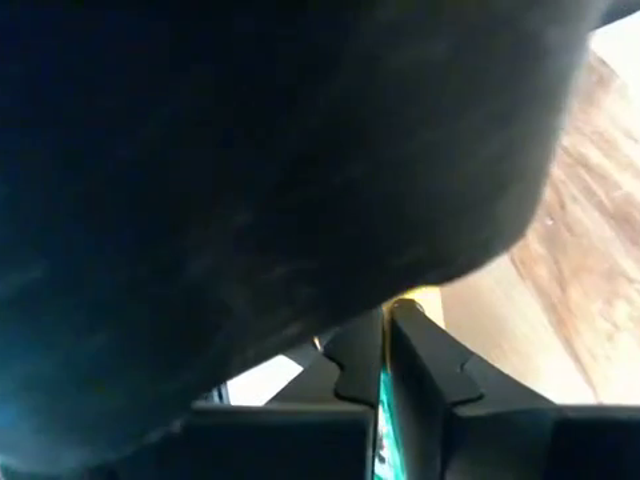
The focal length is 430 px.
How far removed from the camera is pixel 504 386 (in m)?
0.060

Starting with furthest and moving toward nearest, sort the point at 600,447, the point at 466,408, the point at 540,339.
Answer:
the point at 540,339 > the point at 466,408 > the point at 600,447

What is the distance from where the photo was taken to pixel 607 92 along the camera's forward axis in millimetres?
84

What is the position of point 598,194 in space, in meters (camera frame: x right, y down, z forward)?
(0.057, -0.009, 0.085)

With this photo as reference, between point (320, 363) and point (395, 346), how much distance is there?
0.021 metres

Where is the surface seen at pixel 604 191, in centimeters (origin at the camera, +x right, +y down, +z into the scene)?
(5.8, -1.0, 8.4)

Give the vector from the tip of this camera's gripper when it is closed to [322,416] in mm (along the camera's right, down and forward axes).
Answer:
(-16, -5, -75)

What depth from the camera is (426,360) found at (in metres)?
0.069

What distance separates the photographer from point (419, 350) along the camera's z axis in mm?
73

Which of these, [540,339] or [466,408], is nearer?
[466,408]

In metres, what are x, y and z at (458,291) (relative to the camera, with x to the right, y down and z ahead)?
(0.037, 0.014, 0.114)

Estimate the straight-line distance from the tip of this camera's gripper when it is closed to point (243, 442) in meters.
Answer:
0.077

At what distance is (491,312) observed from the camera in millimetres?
105

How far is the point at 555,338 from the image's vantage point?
3.64 inches

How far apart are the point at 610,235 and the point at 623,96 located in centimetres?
2.7

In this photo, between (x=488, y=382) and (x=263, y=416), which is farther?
(x=488, y=382)

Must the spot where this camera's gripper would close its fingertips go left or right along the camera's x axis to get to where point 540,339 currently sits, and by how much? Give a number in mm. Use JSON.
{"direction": "right", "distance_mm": 34}

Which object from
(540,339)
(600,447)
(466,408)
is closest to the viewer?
(600,447)

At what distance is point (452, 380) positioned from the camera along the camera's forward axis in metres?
0.063

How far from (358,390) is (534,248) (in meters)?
0.060

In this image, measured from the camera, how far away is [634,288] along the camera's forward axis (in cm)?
8.0

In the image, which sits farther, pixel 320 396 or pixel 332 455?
pixel 320 396

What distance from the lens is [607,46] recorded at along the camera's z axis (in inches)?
3.32

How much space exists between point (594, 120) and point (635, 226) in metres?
0.023

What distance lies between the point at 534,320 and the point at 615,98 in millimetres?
50
